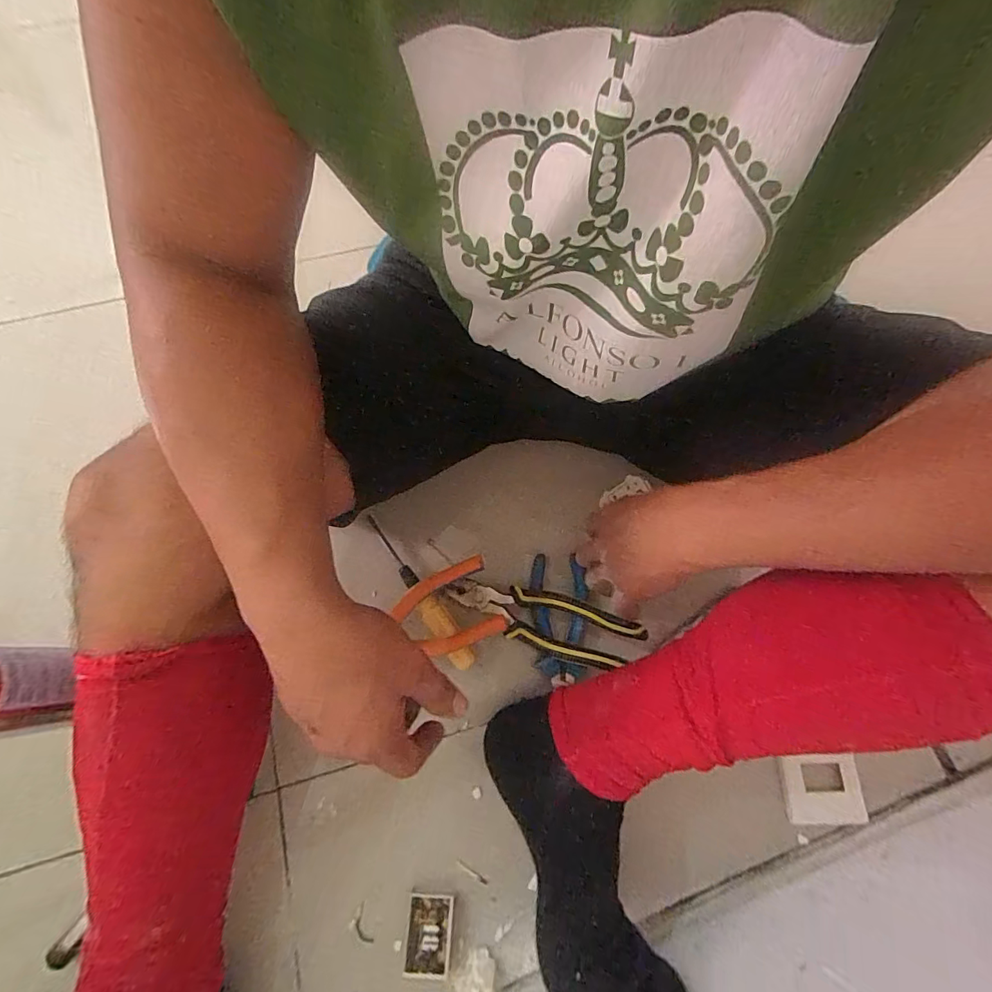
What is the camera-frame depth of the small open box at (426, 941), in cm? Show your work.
Edges: (432, 894), (425, 979)
Actual size across the view ≈ 7.1 cm
Apparent size = sqrt((432 - 425)^2 + (979 - 894)^2) = 85 px
Focal length ≈ 470 px
Distance from the camera = focal length * actual size / apparent size = 470 * 7.1 / 85 = 39.3 cm
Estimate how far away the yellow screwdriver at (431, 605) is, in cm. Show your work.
Edges: (372, 516), (467, 670)
Actual size across the view ≈ 18.4 cm
Apparent size = sqrt((467 - 372)^2 + (670 - 516)^2) = 181 px
Distance from the camera = focal length * actual size / apparent size = 470 * 18.4 / 181 = 47.8 cm
